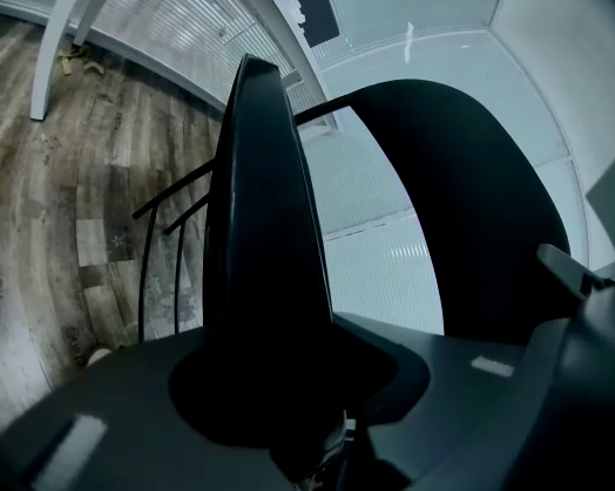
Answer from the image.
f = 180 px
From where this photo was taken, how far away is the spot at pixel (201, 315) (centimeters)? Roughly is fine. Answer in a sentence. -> Along the camera's viewing axis, the spot at pixel (201, 315) is 66 centimeters out.
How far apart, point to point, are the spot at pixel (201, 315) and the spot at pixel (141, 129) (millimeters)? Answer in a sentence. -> As the crow flies, the spot at pixel (201, 315) to the spot at pixel (141, 129) is 883 millimeters.
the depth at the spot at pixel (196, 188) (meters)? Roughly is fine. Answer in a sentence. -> Relative to the camera, the spot at pixel (196, 188) sits at a depth of 0.77 meters.
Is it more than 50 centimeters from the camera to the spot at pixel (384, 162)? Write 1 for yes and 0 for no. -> 1
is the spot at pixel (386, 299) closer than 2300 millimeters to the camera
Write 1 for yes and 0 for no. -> 1
